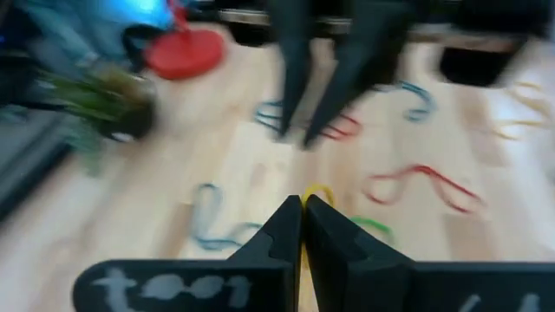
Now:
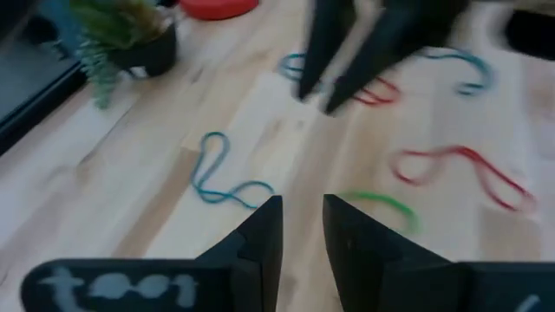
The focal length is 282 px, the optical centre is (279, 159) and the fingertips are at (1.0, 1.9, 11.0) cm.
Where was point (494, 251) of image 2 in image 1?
[460, 252]
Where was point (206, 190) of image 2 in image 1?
[206, 239]
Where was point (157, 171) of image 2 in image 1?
[156, 229]
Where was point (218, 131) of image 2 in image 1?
[208, 182]
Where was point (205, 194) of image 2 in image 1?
[205, 243]
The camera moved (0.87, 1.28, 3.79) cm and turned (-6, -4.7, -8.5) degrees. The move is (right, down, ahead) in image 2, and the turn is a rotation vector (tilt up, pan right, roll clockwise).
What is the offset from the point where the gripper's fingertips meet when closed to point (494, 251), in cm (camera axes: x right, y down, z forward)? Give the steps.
Match in image 1: (460, 252)
Lens distortion: small
Without the rotation = (460, 252) rotated by (6, 4.7, 8.5) degrees = (473, 252)
Shift in x = 473 - 494 = -21 px
Pixels from centre = 473 - 279 = 194 px
Depth = (focal length * move right - pixels from centre * move ahead) / shift = (282 * 0.87 - 194 * 3.79) / (-21) = (245.34 - 735.26) / (-21) = -489.92 / (-21) = 23.3 cm
Right of the camera ~ 18.1 cm
Down from the camera ~ 7.8 cm
From the fingertips = (right, down, depth) - fingertips = (18.1, 7.8, 23.3) - (1.0, 1.9, 11.0) = (17.1, 5.9, 12.3) cm
If I closed now, would that point be between the fingertips? no
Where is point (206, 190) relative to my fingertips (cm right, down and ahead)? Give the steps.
Match in image 1: (206, 239)
Lens distortion: small
Without the rotation = (206, 239) rotated by (6, 4.7, 8.5) degrees = (223, 197)
Shift in x = 223 - 206 = 17 px
Pixels from centre = 223 - 279 = -56 px
Depth = (focal length * move right - pixels from centre * move ahead) / shift = (282 * 0.87 - (-56) * 3.79) / 17 = (245.34 - (-212.24)) / 17 = 457.58 / 17 = 26.9 cm
Right of the camera = (x - centre x) * depth / focal length = (206 - 279) * 26.9 / 282 = -7.0 cm
Down from the camera = (y - centre y) * depth / focal length = (190 - 159) * 26.9 / 282 = 3.0 cm
From the fingertips = (right, down, depth) - fingertips = (-7.0, 3.0, 26.9) - (1.0, 1.9, 11.0) = (-8.0, 1.1, 15.9) cm
If I closed now, would that point be between the fingertips? no
